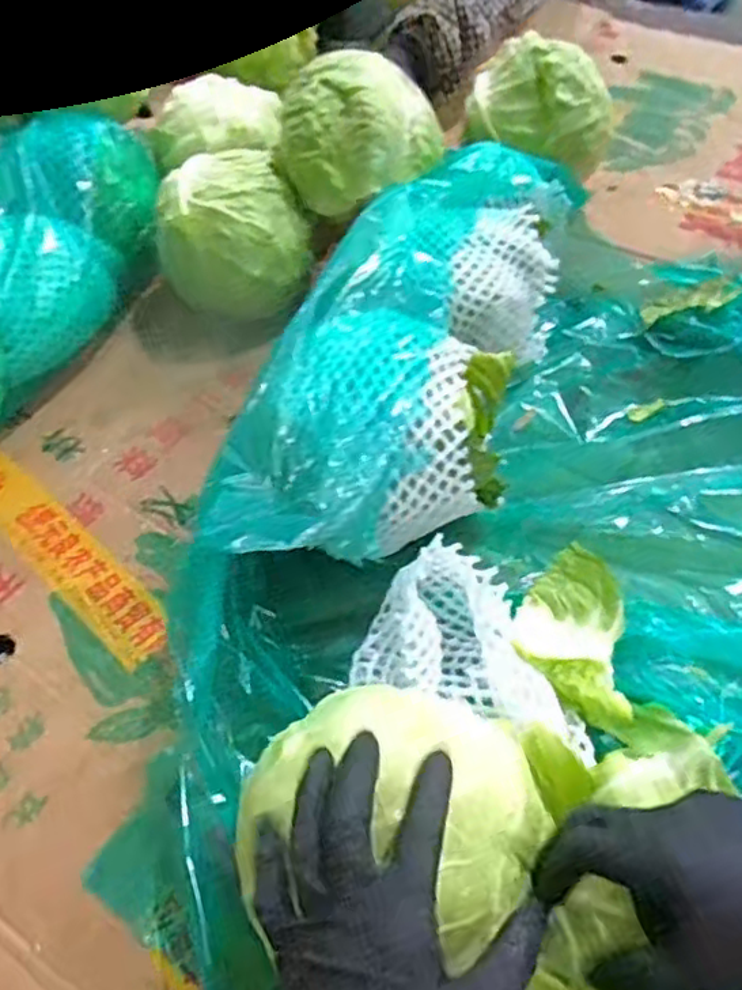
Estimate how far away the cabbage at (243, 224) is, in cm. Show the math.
Opposite edges: (236, 149), (236, 320)
Physical size ≈ 15.5 cm
Size in pixels = 320 - 149 = 171 px
Focal length ≈ 790 px
Depth = focal length · physical size / size in pixels = 790 · 15.5 / 171 = 71.6 cm
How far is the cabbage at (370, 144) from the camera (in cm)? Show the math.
Opposite edges: (282, 171), (421, 90)
Physical size ≈ 14.3 cm
Size in pixels = √((421 - 282)² + (171 - 90)²) = 161 px
Depth = focal length · physical size / size in pixels = 790 · 14.3 / 161 = 70.2 cm
